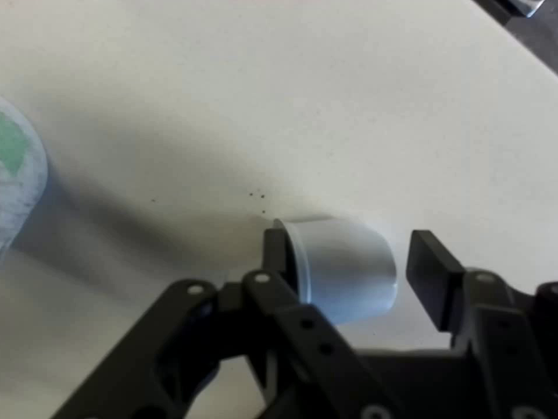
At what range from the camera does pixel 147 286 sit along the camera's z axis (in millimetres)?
199

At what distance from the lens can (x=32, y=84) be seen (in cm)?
15.7

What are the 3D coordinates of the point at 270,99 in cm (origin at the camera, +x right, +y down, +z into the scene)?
(-0.3, -4.3, 16.8)

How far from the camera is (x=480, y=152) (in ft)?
0.608

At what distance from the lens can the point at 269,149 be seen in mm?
177

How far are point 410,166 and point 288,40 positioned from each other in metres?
0.074

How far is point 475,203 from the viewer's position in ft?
0.642

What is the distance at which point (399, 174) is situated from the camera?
186mm

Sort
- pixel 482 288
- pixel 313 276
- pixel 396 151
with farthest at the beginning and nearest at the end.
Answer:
pixel 396 151 → pixel 313 276 → pixel 482 288

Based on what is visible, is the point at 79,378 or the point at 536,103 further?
the point at 79,378

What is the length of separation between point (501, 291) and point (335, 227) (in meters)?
0.072

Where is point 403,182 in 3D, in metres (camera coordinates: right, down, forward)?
(0.054, -0.012, 0.188)

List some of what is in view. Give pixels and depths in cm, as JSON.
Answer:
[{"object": "small white cup", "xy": [350, 265], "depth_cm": 16.7}]

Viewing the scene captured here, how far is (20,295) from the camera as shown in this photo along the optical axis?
0.195 meters

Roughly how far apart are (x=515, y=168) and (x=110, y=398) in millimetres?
182

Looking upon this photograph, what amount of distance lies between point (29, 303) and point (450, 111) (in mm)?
206

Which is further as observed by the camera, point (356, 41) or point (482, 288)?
point (356, 41)

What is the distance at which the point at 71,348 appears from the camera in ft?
0.689
